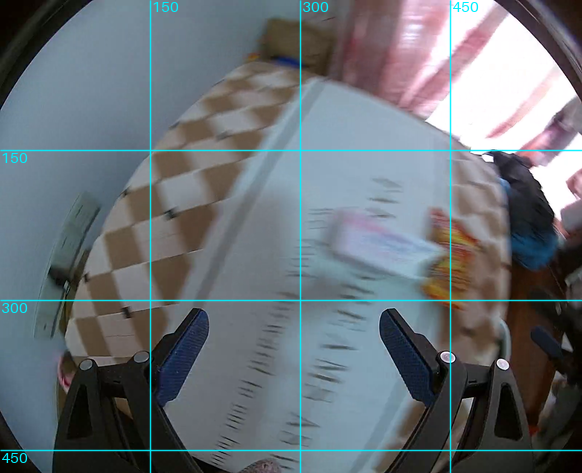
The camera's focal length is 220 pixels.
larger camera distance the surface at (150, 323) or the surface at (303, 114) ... surface at (303, 114)
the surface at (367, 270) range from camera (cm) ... 22.9
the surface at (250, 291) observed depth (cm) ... 21.3
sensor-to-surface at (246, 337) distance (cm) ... 20.0
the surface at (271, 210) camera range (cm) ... 24.0
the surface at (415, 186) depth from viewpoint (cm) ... 27.0
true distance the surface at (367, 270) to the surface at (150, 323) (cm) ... 24.2
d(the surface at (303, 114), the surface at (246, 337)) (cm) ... 30.7
